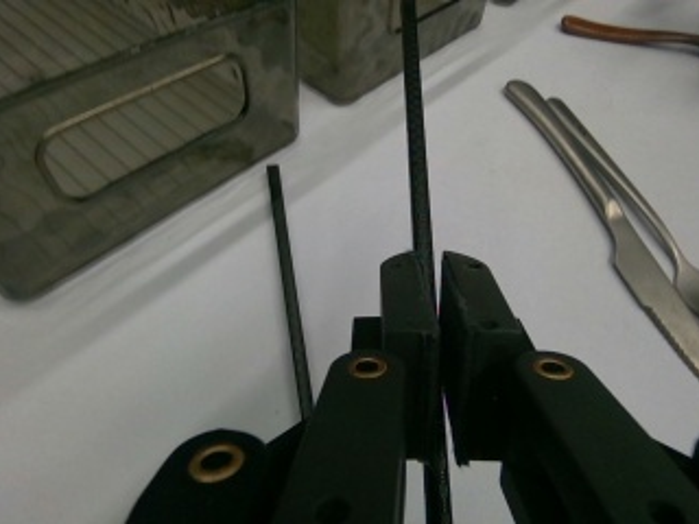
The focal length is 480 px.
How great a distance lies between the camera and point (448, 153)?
25.8cm

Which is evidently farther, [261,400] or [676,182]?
[676,182]

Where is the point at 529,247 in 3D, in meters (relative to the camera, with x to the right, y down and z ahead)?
(0.087, -0.007, 0.223)

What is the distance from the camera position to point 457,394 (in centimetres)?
8.0

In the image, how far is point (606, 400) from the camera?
6.1 cm

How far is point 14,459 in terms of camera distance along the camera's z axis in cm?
16.4

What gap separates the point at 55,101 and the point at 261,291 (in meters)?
0.096

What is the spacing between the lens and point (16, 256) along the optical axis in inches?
7.00

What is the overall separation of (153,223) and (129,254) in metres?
0.017

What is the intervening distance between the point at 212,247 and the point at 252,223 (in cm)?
2.1

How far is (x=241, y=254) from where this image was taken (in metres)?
0.214

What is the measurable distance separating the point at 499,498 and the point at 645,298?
11.5 cm

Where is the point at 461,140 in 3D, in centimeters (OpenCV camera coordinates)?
(6.4, -6.9, 26.5)

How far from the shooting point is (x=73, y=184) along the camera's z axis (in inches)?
8.99

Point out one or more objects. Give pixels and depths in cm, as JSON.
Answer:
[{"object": "steel knife", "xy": [625, 252], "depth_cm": 21.9}, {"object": "fork", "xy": [691, 284], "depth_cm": 21.0}]

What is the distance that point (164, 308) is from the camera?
19.7 centimetres

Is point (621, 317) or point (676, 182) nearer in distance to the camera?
point (621, 317)

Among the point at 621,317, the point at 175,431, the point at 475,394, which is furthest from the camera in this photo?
the point at 621,317
